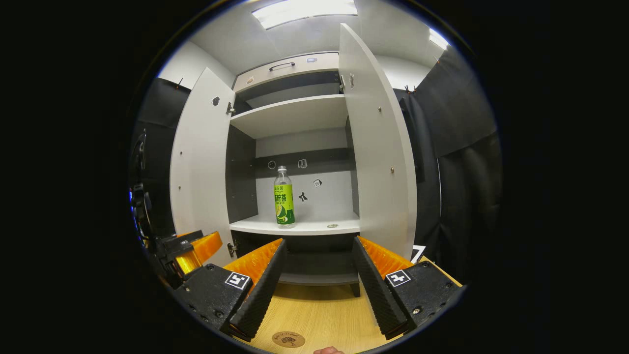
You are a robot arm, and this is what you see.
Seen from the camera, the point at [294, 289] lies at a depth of 459 millimetres.
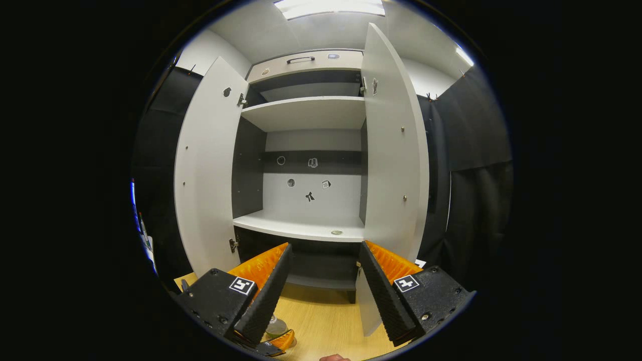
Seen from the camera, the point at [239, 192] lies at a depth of 542 millimetres.
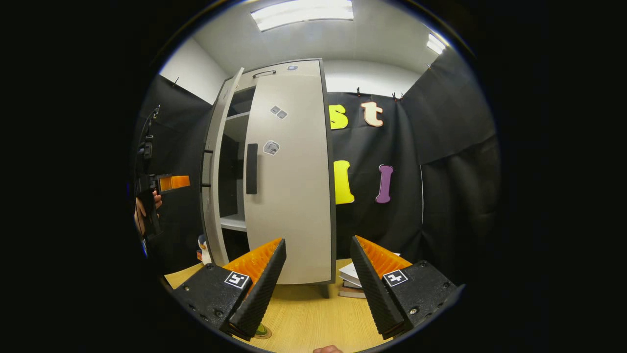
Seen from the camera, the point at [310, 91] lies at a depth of 384 millimetres.
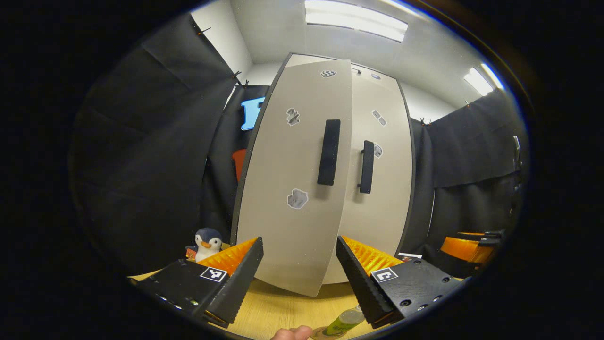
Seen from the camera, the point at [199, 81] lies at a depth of 635 millimetres.
